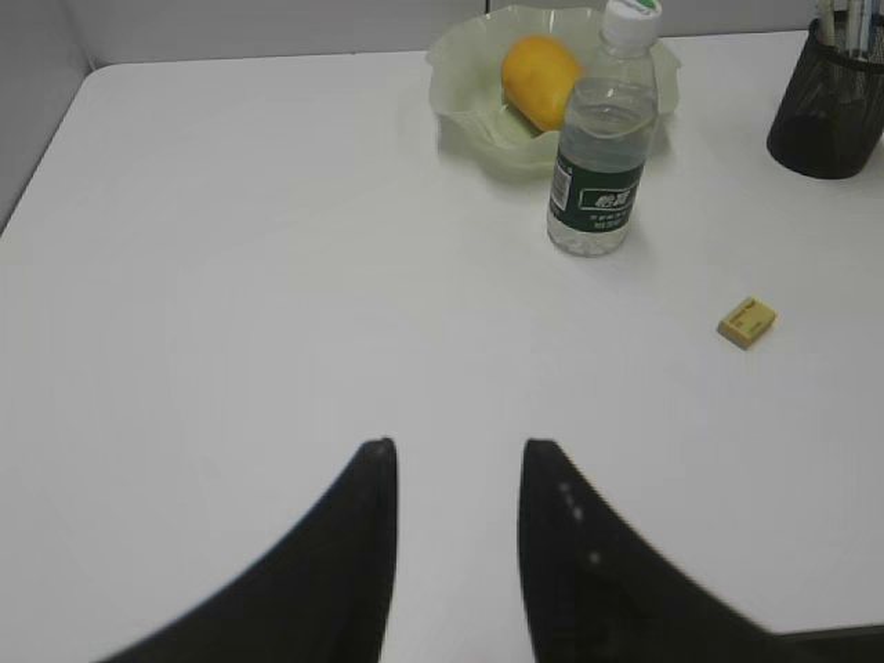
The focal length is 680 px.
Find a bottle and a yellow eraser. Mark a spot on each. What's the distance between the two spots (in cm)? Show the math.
Bottle: at (609, 125), depth ≈ 41.5 cm
Yellow eraser: at (750, 318), depth ≈ 43.7 cm
Gap across the image ≈ 15.2 cm
Depth gap = 43.7 − 41.5 = 2.2 cm
Distance = √(gap across the image² + depth gap²) = √(15.2² + 2.2²) = 15.4 cm
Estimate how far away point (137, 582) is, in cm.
34.2
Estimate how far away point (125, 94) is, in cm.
63.8
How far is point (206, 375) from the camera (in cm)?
42.6
